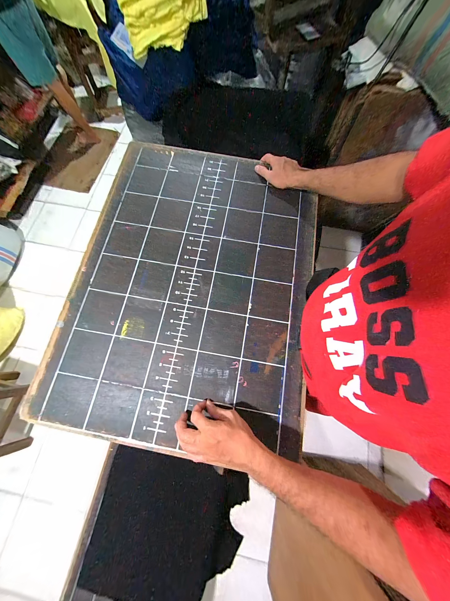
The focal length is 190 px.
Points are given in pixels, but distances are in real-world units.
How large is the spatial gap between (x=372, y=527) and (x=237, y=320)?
36.1 centimetres

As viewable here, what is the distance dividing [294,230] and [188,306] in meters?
0.355

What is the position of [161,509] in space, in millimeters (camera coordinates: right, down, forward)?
(-363, 1197, 1094)

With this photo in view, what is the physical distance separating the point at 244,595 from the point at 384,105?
2.666m

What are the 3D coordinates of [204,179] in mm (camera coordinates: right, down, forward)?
(-61, -357, 562)

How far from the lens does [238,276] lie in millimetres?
487

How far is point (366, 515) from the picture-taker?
0.841ft

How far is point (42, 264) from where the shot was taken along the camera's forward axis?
1.587 m

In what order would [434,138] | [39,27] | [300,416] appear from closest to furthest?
[434,138]
[300,416]
[39,27]

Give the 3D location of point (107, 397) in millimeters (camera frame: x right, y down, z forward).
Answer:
(-254, 210, 412)

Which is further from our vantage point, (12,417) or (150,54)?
(12,417)

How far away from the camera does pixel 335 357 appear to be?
12.27 inches

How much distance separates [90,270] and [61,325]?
5.82 inches

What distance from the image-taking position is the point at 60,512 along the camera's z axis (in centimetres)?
118.8

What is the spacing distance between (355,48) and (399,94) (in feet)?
0.957

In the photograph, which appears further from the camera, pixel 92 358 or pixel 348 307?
pixel 92 358

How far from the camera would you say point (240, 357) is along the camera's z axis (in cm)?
43.3

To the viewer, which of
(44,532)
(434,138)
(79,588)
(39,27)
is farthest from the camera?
(39,27)

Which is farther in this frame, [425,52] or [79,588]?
[79,588]

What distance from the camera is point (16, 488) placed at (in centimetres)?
114.7

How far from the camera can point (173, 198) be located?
0.548 meters

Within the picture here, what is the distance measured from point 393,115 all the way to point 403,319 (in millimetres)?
1344

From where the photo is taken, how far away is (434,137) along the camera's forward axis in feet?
0.928
